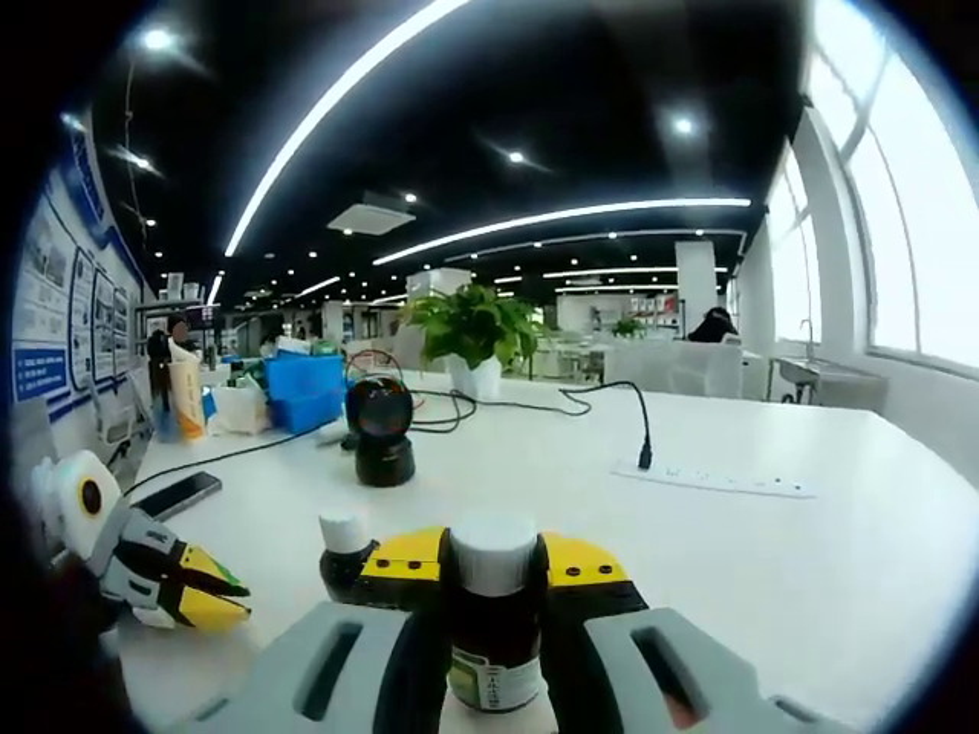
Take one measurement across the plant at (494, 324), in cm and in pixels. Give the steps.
Actual span ~ 27.8 cm
Edge pixels: (424, 331), (532, 321)
Span in the image = sqrt((532 - 424)**2 + (331 - 321)**2) = 108 px
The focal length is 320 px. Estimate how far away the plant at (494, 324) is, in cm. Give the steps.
Distance = focal length * actual span / span in the image = 320 * 27.8 / 108 = 82.4 cm
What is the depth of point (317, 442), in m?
0.508
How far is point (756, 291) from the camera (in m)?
3.590
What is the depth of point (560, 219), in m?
4.204
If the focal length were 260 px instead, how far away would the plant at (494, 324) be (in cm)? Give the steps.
Distance = focal length * actual span / span in the image = 260 * 27.8 / 108 = 66.9 cm
